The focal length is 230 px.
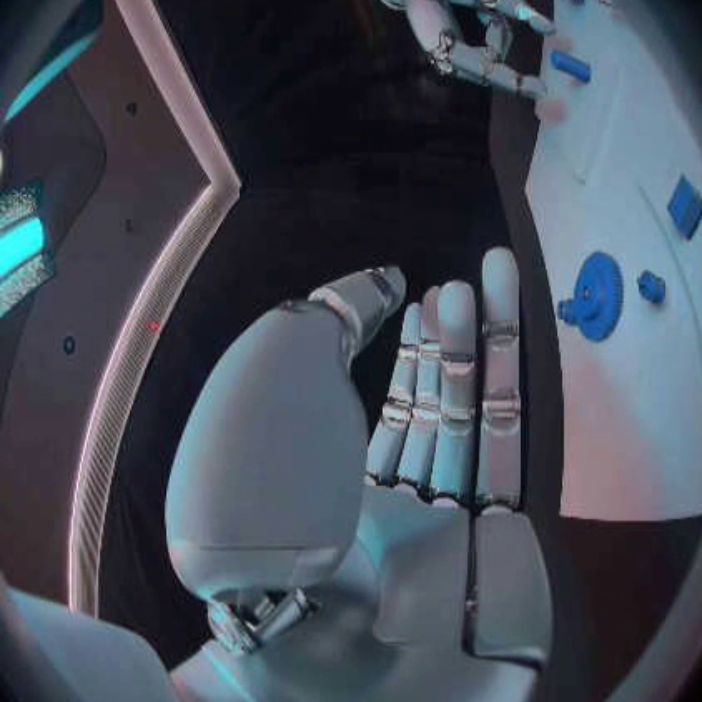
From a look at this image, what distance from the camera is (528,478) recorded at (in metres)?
0.225

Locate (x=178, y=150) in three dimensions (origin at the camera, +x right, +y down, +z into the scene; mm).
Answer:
(-889, -838, 782)

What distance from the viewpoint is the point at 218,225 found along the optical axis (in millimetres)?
1165

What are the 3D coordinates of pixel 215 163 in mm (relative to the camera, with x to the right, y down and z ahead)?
(-752, -839, 955)

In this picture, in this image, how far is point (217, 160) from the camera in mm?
951

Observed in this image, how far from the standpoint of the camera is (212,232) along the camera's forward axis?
1157 millimetres

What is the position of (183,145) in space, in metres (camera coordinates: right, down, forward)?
(-0.866, -0.861, 0.787)

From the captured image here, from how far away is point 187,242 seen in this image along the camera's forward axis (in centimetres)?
107.0

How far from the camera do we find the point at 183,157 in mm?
824

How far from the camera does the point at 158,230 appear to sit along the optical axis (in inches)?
36.69

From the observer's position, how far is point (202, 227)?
43.37 inches

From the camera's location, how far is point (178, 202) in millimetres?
943
